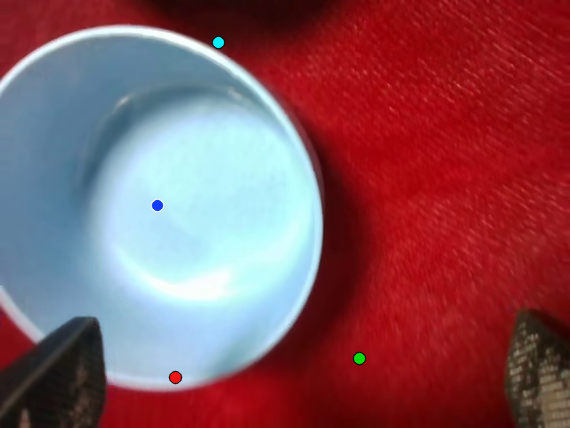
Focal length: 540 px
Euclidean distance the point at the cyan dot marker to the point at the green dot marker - 0.13 m
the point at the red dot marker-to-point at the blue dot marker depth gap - 0.04 m
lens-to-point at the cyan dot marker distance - 0.20 m
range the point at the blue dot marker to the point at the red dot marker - 0.07 m
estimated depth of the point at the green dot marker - 0.22 m
